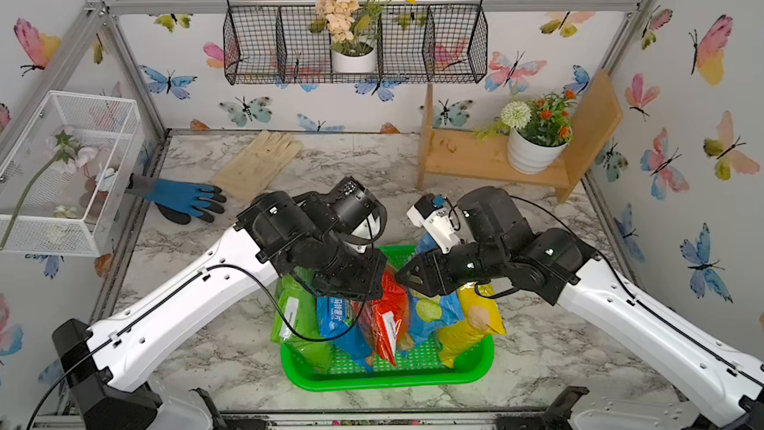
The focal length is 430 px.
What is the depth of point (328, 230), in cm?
50.4
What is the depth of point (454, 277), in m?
0.640
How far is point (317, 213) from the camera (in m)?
0.517
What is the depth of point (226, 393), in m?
0.815
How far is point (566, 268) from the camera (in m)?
0.511
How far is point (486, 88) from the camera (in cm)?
114.8
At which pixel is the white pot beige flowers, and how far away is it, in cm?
(353, 45), 91.4 cm
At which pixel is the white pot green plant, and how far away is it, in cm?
(538, 130), 97.8 cm
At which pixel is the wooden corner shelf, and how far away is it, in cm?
(443, 150), 109.4 cm
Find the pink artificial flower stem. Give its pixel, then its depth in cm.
(62, 150), 75.4 cm
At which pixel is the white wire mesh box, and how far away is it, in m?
(59, 189), 0.740 m
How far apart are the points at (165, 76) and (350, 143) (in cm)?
51.5
